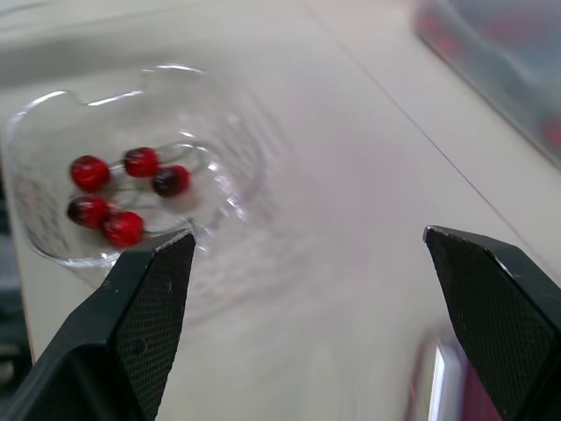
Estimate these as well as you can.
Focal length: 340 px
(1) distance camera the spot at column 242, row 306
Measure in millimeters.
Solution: 249 mm.
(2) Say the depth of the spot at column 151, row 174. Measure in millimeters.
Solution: 299 mm.
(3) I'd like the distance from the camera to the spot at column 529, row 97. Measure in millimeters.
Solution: 357 mm.
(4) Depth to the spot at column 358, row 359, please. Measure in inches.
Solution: 9.2 in.
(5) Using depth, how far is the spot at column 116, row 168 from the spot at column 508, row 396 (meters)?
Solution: 0.311 m.
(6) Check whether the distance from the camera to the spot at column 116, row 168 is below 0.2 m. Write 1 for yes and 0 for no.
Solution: 0
